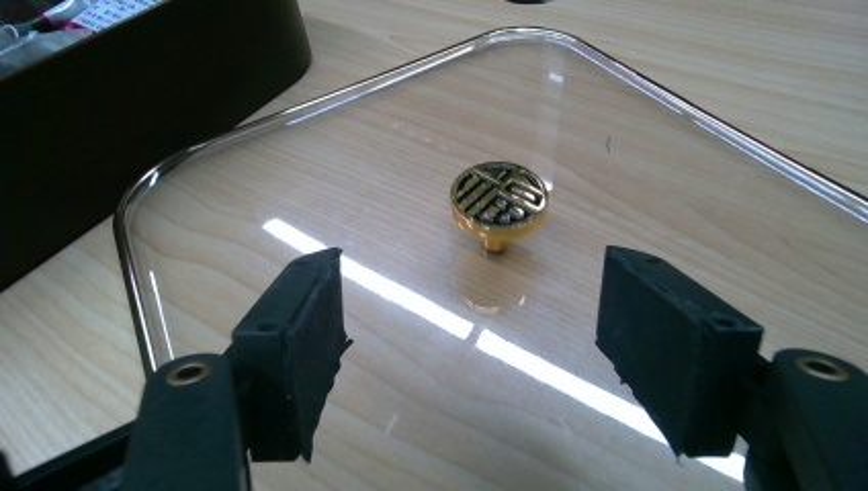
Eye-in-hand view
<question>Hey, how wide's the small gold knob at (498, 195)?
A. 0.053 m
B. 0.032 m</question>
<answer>B</answer>
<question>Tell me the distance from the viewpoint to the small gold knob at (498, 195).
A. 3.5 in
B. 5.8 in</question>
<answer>B</answer>
